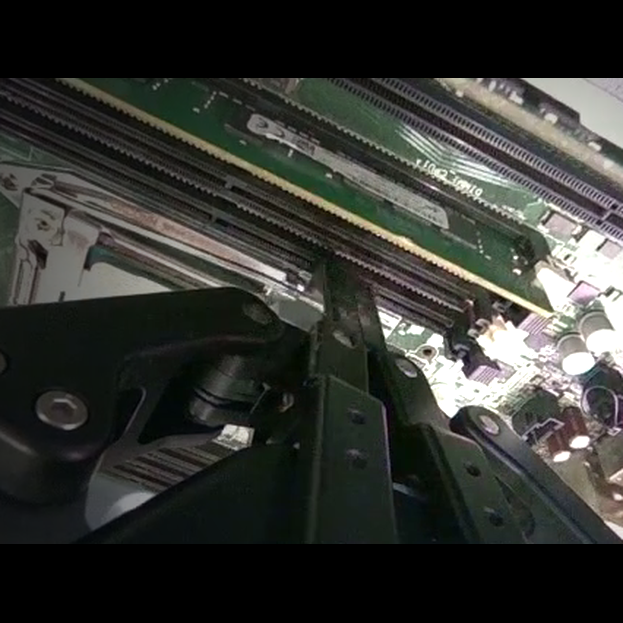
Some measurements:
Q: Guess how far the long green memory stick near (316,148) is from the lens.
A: 128 mm
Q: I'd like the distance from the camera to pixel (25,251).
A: 162 mm
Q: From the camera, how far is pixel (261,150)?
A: 117 mm
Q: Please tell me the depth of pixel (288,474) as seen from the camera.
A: 85 mm
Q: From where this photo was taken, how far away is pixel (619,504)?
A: 180 mm
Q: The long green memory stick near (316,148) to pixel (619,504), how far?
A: 145 mm
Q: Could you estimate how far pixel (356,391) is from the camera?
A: 101 mm
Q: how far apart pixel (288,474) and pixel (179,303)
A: 39 mm
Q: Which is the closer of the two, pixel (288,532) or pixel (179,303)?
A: pixel (288,532)
